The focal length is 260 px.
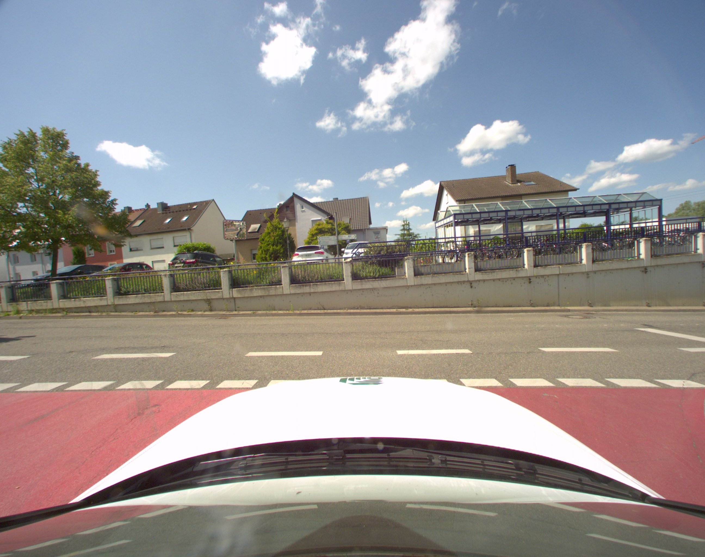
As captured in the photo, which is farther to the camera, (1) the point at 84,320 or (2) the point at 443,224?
(2) the point at 443,224

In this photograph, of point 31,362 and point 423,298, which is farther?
point 423,298

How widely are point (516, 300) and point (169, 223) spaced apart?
4181cm

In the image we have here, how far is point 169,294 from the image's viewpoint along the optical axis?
11.1 metres

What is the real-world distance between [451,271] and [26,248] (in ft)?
66.6

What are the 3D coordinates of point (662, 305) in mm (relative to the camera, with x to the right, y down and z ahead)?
(13258, 1245, 11475)

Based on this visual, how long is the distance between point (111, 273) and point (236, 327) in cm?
931

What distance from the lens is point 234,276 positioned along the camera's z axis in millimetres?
11236

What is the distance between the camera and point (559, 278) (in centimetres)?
1125

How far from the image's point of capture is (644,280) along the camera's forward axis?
1140 cm

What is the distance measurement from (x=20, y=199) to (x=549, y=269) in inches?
935

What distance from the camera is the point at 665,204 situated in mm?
13596

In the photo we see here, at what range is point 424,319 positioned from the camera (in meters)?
9.38

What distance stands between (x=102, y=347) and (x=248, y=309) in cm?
514

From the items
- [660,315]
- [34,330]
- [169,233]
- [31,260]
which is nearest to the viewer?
[34,330]

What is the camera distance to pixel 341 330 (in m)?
7.45

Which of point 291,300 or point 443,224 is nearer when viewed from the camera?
point 291,300

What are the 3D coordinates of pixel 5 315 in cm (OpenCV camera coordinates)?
(-1547, 165, 1160)

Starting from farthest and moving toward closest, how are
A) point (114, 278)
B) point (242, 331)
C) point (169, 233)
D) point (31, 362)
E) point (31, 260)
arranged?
point (31, 260) > point (169, 233) > point (114, 278) > point (242, 331) > point (31, 362)

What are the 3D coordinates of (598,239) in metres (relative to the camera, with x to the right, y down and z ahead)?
(10.47, -1.61, 11.45)

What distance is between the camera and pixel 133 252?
36.4 m

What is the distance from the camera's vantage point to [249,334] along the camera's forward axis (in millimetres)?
7079

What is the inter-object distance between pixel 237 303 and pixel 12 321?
935 cm
